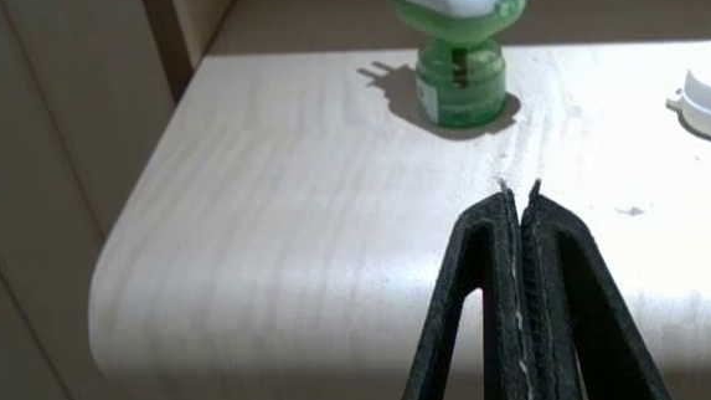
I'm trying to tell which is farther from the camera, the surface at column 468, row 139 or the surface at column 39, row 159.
The surface at column 39, row 159

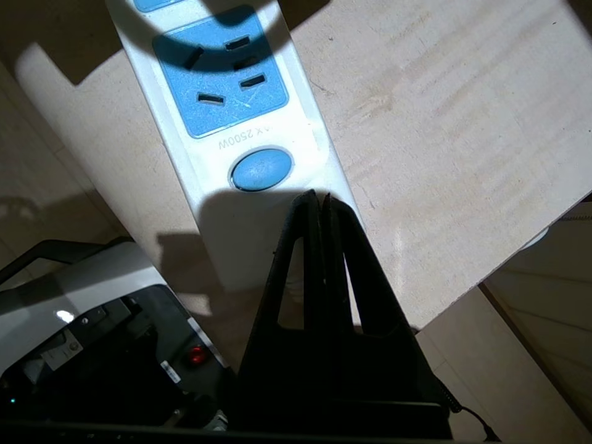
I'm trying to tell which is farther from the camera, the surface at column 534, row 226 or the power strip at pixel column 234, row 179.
The surface at column 534, row 226

